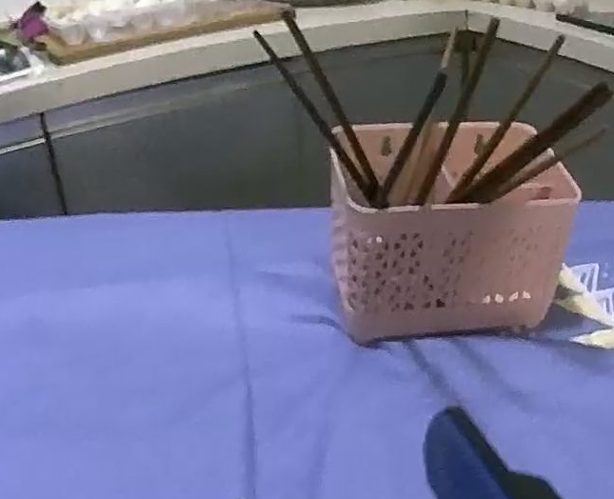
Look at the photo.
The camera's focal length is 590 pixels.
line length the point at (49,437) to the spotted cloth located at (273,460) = not visible
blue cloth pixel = (136,420)
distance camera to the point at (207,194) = 0.86 m
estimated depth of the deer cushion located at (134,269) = not in view
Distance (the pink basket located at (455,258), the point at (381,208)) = 0.06 m
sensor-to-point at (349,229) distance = 0.36 m
